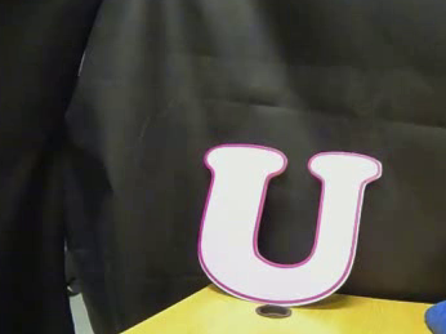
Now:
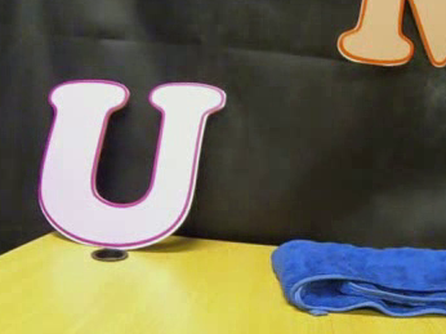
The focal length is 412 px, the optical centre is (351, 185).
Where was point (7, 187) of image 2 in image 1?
[167, 245]
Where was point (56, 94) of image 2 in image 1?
[211, 157]
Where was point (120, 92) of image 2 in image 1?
[278, 158]
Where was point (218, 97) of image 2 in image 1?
[375, 167]
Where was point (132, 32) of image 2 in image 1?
[284, 99]
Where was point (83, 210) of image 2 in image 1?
[245, 269]
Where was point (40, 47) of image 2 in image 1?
[194, 110]
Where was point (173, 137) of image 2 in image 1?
[333, 204]
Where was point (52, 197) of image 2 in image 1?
[212, 256]
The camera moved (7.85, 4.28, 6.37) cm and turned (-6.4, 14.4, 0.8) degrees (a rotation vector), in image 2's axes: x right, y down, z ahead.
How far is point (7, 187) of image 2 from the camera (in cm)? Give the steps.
In image 1: (167, 245)
Lens distortion: too large to triangulate
Estimated depth ≈ 54.4 cm
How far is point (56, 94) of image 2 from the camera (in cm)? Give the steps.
In image 1: (211, 157)
Lens distortion: too large to triangulate
Estimated depth ≈ 54.1 cm
